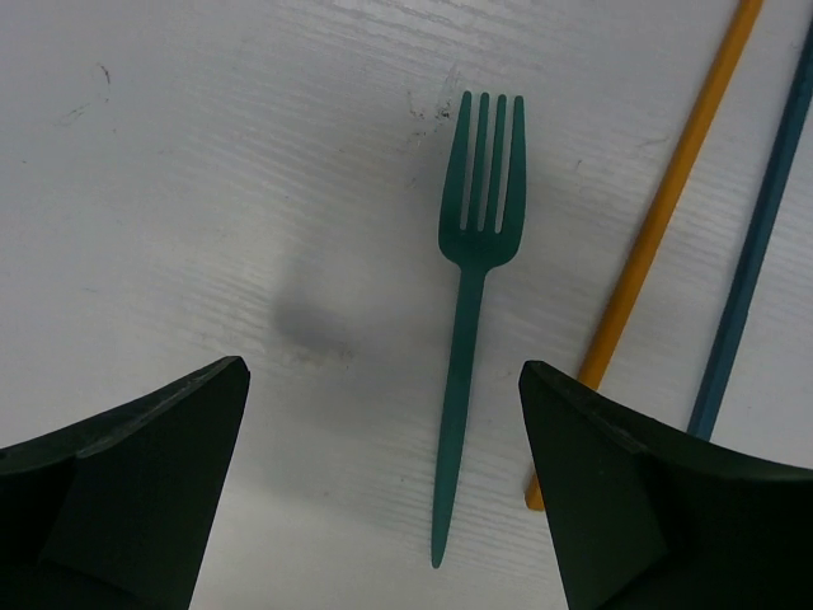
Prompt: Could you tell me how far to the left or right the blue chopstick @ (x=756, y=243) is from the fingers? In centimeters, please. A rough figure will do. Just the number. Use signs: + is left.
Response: -11

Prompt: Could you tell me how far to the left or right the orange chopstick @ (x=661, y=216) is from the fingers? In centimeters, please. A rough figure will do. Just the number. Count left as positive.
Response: -8

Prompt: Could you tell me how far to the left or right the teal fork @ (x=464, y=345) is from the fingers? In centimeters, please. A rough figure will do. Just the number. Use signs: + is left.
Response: -3

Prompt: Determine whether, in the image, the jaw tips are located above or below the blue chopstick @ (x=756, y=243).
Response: below

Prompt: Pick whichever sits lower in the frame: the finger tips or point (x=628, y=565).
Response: point (x=628, y=565)

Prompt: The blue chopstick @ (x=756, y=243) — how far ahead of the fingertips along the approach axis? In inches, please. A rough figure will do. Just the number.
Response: 1

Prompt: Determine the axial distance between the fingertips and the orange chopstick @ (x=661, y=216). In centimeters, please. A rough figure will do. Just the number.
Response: 3

